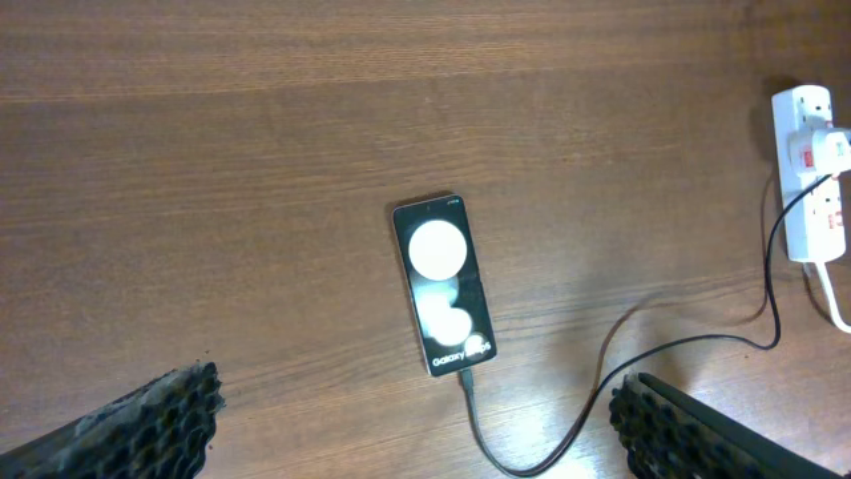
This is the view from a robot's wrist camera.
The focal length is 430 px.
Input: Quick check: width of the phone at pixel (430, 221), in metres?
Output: Something like 0.069 metres.
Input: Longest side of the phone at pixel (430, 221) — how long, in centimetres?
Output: I'd say 16.4 centimetres.
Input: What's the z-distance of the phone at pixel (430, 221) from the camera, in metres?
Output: 0.408 metres, roughly.
